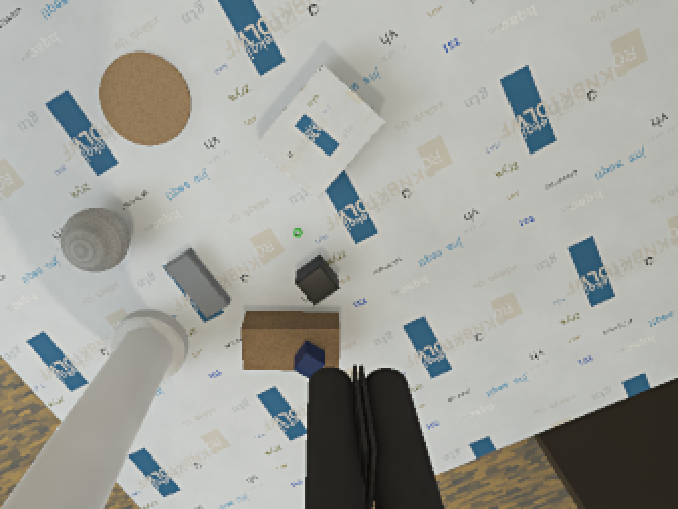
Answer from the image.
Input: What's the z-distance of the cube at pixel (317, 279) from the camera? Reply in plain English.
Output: From the lens, the cube at pixel (317, 279) is about 46.7 centimeters away.
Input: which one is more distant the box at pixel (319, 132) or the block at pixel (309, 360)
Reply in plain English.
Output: Given the box at pixel (319, 132) and the block at pixel (309, 360), the farther one from the lens is the block.
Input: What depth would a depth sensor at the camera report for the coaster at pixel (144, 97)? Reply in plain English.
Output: Looking through the camera, the coaster at pixel (144, 97) is about 41.3 centimeters away.
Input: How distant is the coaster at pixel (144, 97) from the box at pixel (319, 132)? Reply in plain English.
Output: The estimated distance from the coaster at pixel (144, 97) to the box at pixel (319, 132) is 18.4 centimeters.
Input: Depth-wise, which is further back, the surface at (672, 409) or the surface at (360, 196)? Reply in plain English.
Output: From the camera's viewpoint, the farther of the surface at (672, 409) and the surface at (360, 196) is the surface at (672, 409).
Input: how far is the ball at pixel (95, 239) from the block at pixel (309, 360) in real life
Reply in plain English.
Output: In the real scene, the block at pixel (309, 360) and the ball at pixel (95, 239) are separated by 25.0 centimeters, point to point.
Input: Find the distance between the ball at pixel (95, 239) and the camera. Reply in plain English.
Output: The distance between the lens and the ball at pixel (95, 239) is 40.6 centimeters.
